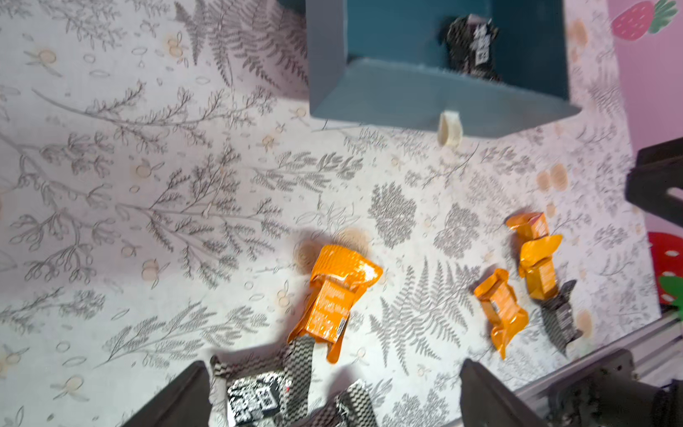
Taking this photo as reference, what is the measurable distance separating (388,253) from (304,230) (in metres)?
0.09

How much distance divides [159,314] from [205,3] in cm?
23.1

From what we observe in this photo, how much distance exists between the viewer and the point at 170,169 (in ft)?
0.68

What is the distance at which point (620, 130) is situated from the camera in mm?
476

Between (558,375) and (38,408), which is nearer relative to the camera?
(38,408)

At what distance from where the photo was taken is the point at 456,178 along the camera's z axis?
315mm

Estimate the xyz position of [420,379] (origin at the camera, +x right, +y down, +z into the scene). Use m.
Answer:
(0.077, 0.152, 0.274)

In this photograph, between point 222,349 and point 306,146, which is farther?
point 306,146

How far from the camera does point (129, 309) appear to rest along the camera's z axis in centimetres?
19.0

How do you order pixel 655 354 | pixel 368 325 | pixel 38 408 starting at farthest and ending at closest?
pixel 655 354 > pixel 368 325 > pixel 38 408

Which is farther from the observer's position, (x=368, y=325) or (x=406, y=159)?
(x=406, y=159)

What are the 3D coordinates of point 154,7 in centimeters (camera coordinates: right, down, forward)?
(-14.3, -14.8, 21.3)

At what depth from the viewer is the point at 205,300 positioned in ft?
0.68

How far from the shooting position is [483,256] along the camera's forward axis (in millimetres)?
321

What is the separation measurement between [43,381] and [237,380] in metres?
0.11

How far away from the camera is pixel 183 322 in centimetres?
20.1

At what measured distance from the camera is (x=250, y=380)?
0.660 feet

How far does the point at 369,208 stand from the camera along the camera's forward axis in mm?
268

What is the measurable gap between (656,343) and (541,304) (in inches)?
12.86

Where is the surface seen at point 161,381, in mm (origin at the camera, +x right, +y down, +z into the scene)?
(-125, 109, 193)

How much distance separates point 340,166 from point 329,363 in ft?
0.52

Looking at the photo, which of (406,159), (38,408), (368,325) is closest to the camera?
(38,408)

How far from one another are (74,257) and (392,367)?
26.0 centimetres
